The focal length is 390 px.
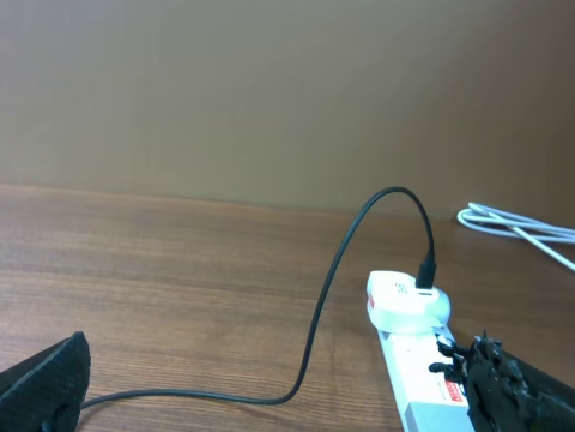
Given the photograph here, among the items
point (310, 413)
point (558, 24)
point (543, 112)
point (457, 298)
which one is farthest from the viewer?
point (543, 112)

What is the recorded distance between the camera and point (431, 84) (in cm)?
56.5

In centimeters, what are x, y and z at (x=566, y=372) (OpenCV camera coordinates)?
(25.9, 14.5, 36.4)

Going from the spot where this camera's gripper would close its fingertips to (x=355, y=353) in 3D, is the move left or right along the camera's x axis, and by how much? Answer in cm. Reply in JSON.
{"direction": "right", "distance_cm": 6.4}

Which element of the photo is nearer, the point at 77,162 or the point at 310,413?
the point at 310,413

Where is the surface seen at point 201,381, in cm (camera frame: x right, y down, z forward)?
(-6.9, 13.2, 31.0)

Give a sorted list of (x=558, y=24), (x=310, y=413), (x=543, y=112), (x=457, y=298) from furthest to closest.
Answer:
(x=543, y=112)
(x=558, y=24)
(x=457, y=298)
(x=310, y=413)

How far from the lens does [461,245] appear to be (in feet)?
1.911

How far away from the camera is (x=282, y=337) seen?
1.199 feet

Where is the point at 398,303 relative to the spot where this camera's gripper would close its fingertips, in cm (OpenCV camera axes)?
(10.0, 4.2, 25.0)

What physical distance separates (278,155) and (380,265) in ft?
0.760

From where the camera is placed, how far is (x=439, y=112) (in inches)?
22.92

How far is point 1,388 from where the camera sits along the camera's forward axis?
2.57 inches

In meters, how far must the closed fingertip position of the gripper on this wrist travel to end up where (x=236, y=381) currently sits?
0.243

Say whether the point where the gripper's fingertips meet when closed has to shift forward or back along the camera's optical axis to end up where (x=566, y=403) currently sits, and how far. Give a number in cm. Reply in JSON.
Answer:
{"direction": "back", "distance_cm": 3.0}

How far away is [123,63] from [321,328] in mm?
451

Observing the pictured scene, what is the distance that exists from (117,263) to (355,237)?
32.2cm

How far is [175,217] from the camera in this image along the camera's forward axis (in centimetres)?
56.7

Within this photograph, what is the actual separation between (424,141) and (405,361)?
38.4 cm

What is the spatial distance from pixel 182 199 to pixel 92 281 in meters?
0.241

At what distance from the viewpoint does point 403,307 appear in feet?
1.125

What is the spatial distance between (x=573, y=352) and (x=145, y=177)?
59.5 centimetres

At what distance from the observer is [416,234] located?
1.968 feet

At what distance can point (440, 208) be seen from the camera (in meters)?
0.651

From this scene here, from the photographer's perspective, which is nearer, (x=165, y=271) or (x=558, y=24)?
(x=165, y=271)

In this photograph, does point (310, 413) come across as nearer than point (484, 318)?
Yes

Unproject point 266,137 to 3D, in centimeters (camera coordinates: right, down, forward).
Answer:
(-3.2, -12.0, 59.4)
